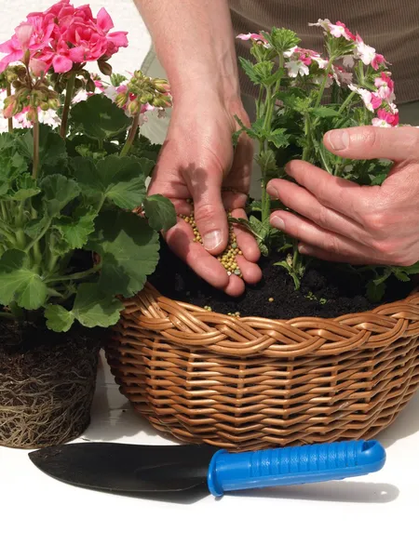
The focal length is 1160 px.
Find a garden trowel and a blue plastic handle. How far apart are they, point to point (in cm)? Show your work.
Garden trowel: pixel (202, 466), depth ≈ 101.3 cm
Blue plastic handle: pixel (293, 464), depth ≈ 97.2 cm
Difference in the image plane ≈ 7.7 cm
Depth difference = 101.3 − 97.2 = 4.1 cm
Total distance = √(difference in the image plane² + depth difference²) = √(7.7² + 4.1²) = 8.7 cm
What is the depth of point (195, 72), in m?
1.18
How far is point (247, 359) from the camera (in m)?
1.00
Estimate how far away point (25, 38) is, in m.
0.95
